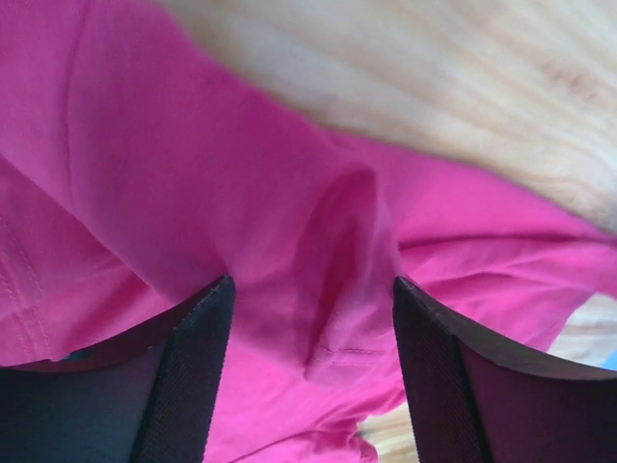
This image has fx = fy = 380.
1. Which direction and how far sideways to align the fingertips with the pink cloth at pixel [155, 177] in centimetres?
5.5 cm to the left
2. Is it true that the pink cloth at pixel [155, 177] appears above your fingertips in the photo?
yes
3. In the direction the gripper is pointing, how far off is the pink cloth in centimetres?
1.8 cm
